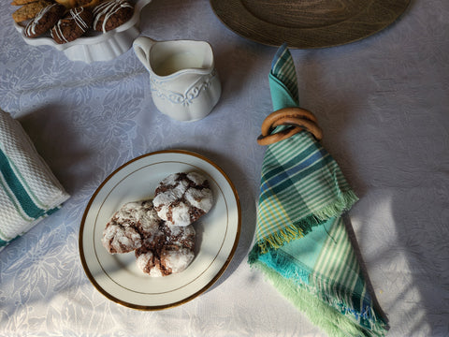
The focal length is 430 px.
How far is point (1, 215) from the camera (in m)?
0.410
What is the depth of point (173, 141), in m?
0.474
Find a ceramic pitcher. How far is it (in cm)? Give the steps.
Location: (181, 77)
Endpoints: (145, 36), (209, 112)
Span in the image = sqrt((209 - 145)^2 + (112 - 36)^2) = 99 px
True span ≈ 10.3 cm
Depth = focal length * true span / span in the image = 430 * 10.3 / 99 = 44.7 cm
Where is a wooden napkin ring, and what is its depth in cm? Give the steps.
Location: (290, 120)
Endpoints: (261, 130), (315, 120)
Span in the image = sqrt((315 - 261)^2 + (130 - 120)^2) = 55 px
True span ≈ 5.2 cm
Depth = focal length * true span / span in the image = 430 * 5.2 / 55 = 40.7 cm
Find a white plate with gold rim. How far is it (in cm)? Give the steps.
Location: (208, 232)
Endpoints: (95, 286), (226, 176)
Span in the image = sqrt((226 - 95)^2 + (286 - 176)^2) = 171 px
True span ≈ 16.1 cm
Depth = focal length * true span / span in the image = 430 * 16.1 / 171 = 40.5 cm
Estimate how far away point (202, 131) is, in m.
0.474
